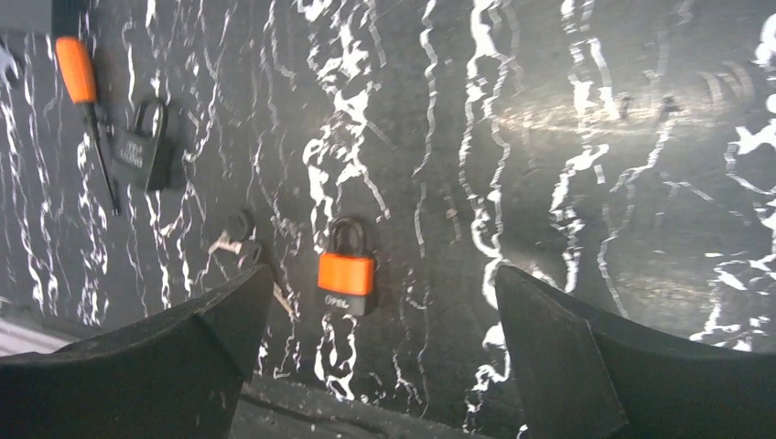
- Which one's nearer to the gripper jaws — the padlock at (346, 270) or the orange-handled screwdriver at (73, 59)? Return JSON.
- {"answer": "padlock"}
